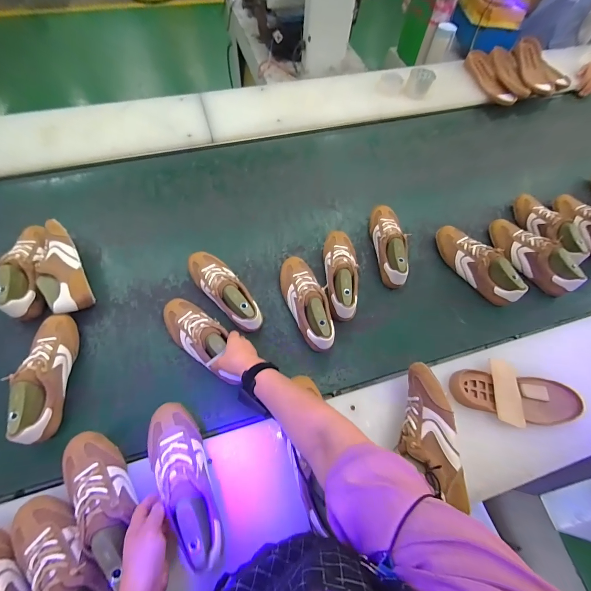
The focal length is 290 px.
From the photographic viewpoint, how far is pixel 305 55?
1.112 m

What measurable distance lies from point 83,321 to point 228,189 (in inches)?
20.80

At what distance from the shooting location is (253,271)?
2.601ft

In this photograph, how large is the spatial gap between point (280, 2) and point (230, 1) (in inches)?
24.45

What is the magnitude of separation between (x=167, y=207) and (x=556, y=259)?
1.080 m

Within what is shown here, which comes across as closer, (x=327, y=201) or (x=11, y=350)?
(x=11, y=350)

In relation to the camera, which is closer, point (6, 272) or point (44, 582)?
point (44, 582)

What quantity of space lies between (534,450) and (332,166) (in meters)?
0.942

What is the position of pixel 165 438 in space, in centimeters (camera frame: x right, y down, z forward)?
(-22.7, 24.9, 50.9)

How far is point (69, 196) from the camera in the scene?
855mm

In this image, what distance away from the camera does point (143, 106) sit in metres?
0.999

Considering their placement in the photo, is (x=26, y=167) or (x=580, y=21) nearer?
(x=26, y=167)

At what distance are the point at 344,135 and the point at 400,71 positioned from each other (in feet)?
1.168

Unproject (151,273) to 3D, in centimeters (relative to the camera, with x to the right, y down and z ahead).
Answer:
(-37.4, -5.7, 76.2)

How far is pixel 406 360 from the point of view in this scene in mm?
696

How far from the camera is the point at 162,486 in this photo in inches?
18.03

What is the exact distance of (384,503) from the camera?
0.815ft

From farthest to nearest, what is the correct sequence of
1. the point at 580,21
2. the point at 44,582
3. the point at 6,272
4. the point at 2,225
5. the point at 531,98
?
the point at 580,21, the point at 531,98, the point at 2,225, the point at 6,272, the point at 44,582

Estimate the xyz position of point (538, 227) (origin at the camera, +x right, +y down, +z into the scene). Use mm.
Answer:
(716, -202, 862)

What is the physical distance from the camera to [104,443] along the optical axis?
1.691ft

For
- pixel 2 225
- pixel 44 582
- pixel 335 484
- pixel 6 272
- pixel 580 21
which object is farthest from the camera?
pixel 580 21

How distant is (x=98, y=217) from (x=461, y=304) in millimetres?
1027

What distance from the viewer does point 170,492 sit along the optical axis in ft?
1.473
